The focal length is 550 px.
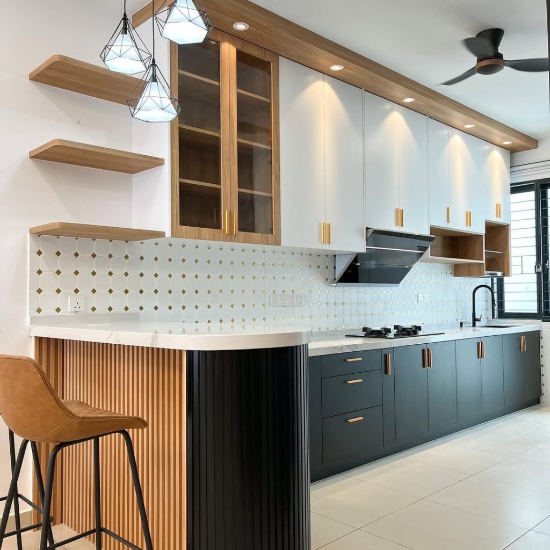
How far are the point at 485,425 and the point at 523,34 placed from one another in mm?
3032

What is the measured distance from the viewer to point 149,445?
2088 mm

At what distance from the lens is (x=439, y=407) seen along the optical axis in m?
4.05

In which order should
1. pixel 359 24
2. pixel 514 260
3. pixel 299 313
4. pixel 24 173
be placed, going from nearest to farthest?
pixel 24 173
pixel 359 24
pixel 299 313
pixel 514 260

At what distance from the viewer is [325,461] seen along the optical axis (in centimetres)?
319

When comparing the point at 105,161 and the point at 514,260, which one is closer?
the point at 105,161

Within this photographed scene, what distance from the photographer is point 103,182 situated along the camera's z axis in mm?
2955

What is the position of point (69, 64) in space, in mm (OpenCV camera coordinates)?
(-943, -968, 2510)

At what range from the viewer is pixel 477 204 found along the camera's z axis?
509cm

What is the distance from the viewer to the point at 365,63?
364 centimetres

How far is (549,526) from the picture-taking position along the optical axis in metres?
2.59

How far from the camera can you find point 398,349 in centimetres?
373

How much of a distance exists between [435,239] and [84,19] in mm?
3538

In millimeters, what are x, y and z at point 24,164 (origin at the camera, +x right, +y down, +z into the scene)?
(-1229, -545, 2686)

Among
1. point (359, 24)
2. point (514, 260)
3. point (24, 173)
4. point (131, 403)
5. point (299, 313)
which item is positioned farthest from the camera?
point (514, 260)

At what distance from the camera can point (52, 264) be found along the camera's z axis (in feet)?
9.05

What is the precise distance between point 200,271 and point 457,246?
9.91 ft

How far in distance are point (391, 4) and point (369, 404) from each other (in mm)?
2364

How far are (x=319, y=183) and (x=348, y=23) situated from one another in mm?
962

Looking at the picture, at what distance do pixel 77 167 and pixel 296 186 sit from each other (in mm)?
1293

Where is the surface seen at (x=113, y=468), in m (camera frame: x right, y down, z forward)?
(-0.68, 0.82, 2.31)

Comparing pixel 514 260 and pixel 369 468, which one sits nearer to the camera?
pixel 369 468

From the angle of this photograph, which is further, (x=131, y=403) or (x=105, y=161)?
(x=105, y=161)
